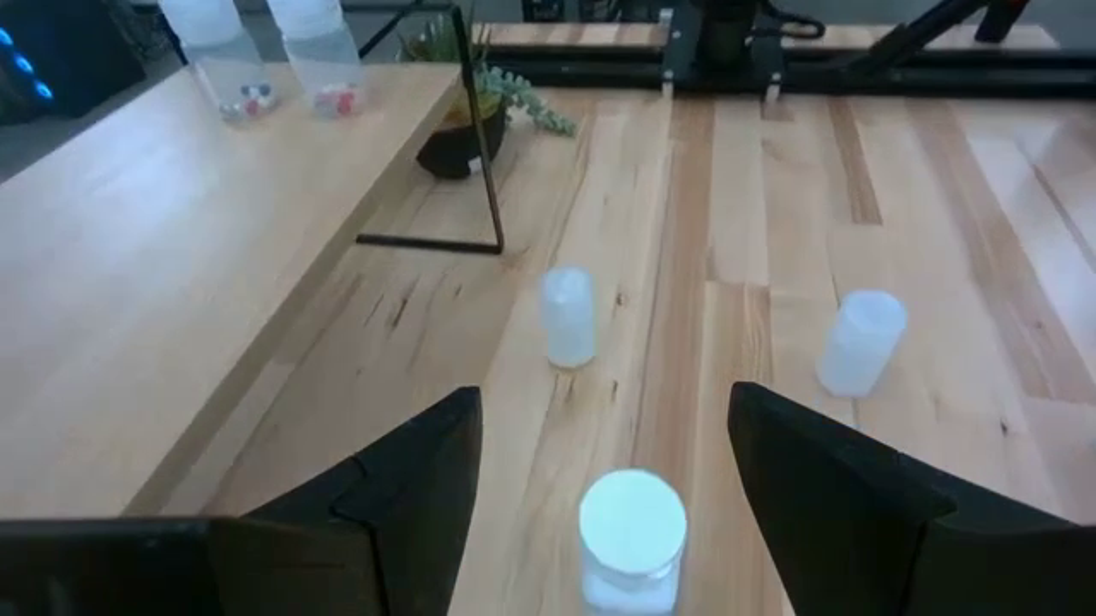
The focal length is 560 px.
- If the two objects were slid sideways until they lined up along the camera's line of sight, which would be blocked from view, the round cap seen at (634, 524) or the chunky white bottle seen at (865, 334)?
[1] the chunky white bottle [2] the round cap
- 1
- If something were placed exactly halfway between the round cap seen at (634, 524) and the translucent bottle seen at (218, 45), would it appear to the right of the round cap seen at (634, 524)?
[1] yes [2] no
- 2
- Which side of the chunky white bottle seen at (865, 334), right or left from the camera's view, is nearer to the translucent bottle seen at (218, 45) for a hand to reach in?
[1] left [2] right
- 1
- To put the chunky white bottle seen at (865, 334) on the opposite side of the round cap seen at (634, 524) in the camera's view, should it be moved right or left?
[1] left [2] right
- 1
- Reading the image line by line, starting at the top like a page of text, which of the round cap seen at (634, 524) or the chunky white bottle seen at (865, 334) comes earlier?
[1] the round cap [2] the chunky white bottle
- 2
